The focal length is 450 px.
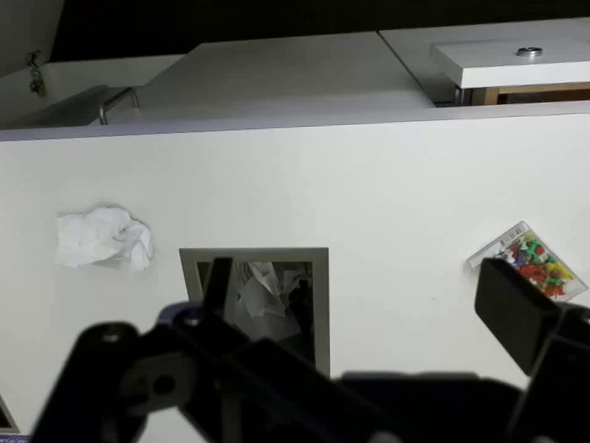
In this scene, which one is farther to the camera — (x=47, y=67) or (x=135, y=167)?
(x=47, y=67)

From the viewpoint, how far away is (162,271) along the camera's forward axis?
1.703 ft

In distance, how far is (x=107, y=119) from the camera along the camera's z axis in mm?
522

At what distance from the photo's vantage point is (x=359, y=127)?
1.391 feet

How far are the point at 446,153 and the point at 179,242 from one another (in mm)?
293

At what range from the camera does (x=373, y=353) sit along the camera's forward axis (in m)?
0.576

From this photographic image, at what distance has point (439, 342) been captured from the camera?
22.11 inches

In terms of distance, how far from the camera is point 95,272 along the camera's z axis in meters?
0.525

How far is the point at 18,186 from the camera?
0.468 m

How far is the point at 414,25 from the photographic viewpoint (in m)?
1.202

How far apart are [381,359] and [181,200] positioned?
32.2cm

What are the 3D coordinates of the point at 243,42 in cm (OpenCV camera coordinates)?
(-13.3, -45.9, 115.5)

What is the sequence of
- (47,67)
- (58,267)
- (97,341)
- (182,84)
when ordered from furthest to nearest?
(47,67), (182,84), (58,267), (97,341)

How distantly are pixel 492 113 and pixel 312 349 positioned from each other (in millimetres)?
340

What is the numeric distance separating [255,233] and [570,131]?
0.312 meters

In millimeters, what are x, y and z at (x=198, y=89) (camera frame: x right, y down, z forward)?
(-155, -211, 713)

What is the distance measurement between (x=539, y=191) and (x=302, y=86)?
0.362 m

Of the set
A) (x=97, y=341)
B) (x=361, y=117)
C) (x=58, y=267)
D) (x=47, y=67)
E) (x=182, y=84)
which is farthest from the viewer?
(x=47, y=67)

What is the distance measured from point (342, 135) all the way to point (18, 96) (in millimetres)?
968

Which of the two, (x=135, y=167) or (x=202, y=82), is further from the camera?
(x=202, y=82)

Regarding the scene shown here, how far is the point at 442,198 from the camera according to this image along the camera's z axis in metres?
0.461

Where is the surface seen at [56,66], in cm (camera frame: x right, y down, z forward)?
(-63.2, -41.1, 116.2)

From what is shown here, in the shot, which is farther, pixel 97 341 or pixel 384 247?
pixel 384 247
